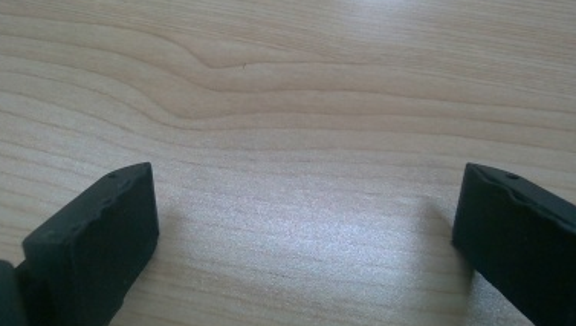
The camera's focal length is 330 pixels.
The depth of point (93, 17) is 13.9 cm.
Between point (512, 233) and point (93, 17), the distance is 16.7 cm.
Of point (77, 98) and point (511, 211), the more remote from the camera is point (77, 98).
